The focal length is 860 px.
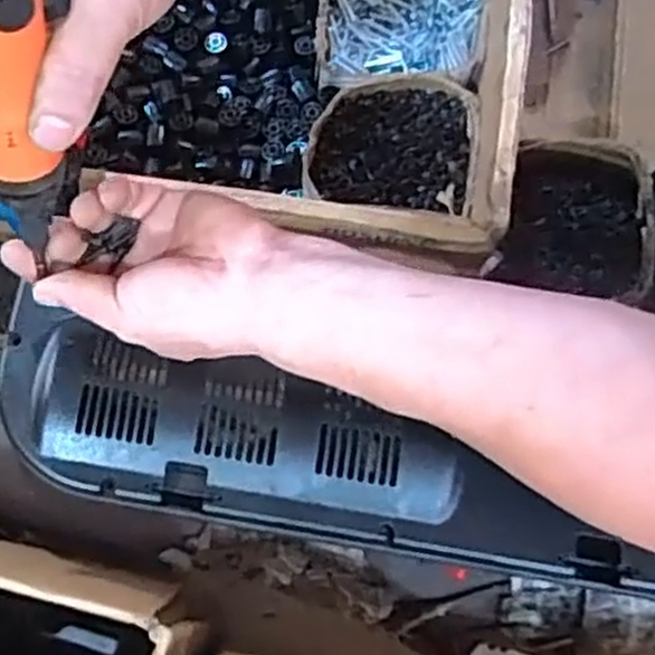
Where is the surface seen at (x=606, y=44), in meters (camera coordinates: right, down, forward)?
(0.284, -0.292, 0.905)

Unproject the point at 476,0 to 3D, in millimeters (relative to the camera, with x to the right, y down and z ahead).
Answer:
(134, -296, 780)

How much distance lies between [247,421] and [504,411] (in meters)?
0.158

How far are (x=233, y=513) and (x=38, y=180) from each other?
0.733ft

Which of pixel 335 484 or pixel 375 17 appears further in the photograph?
pixel 375 17

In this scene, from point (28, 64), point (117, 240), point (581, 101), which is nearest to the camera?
point (28, 64)

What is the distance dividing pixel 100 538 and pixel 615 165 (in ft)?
1.784

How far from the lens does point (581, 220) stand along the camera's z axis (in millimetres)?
792

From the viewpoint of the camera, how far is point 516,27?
0.665 metres

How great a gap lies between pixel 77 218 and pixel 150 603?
20.8 centimetres

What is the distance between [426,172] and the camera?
74.6 centimetres

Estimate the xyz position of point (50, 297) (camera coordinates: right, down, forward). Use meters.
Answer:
(-0.152, -0.016, 0.457)

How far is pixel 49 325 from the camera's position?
506 millimetres

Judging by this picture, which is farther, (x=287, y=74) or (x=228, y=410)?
(x=287, y=74)

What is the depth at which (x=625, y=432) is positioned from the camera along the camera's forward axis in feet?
1.301

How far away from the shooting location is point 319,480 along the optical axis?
1.642ft

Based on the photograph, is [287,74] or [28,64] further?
[287,74]

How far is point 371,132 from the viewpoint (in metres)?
0.751

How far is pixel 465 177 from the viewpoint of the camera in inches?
29.30

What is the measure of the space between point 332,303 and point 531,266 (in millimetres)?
406

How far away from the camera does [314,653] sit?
701 millimetres

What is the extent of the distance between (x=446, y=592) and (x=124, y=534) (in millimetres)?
205

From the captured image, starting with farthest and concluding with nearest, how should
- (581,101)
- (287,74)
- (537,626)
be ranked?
(581,101)
(287,74)
(537,626)
